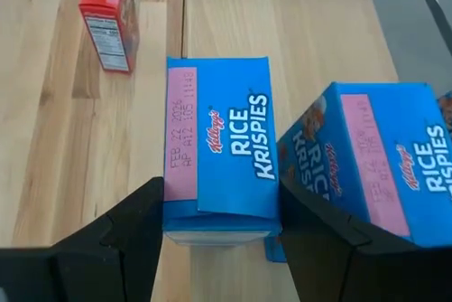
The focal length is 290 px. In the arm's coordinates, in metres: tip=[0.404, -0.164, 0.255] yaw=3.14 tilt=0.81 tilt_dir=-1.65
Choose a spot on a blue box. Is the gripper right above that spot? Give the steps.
Blue box: pixel (219, 144)
Going straight down, the gripper lands at: (217, 191)
Offset right in the image ≈ 0.000 m
Offset up in the image ≈ 0.014 m
Image right, in the arm's axes = (cos(yaw), sin(yaw)) = (cos(3.14), sin(3.14)) = (-1.000, 0.002)
Image up, in the arm's axes = (-sin(yaw), cos(yaw)) = (-0.002, -1.000)
Move = offset right × image right + offset up × image up = 0.000 × (-1.000, 0.002) + 0.014 × (-0.002, -1.000) = (0.000, -0.014) m
New position = tip + move = (0.404, -0.164) + (0.000, -0.014) = (0.404, -0.178) m
Distance to move = √(0.000² + (-0.014)²) = 0.014 m
Lined up (within 0.02 m)? 0.014 < 0.02, so yes
